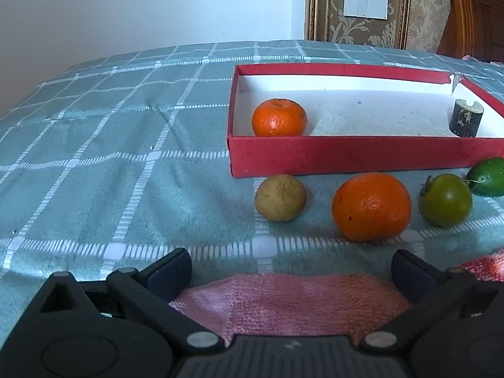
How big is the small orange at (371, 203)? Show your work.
Physical span ≈ 3.6 cm
Edges: (368, 173), (375, 240)
Apparent span = √((375 − 368)² + (240 − 173)²) = 67 px
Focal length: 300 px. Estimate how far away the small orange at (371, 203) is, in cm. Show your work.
Depth = focal length × physical span ÷ apparent span = 300 × 3.6 ÷ 67 = 16.1 cm
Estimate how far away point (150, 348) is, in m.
0.053
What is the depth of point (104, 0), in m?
0.629
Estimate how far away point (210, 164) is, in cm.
23.1
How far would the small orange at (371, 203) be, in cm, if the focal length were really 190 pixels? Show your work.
Depth = focal length × physical span ÷ apparent span = 190 × 3.6 ÷ 67 = 10.2 cm
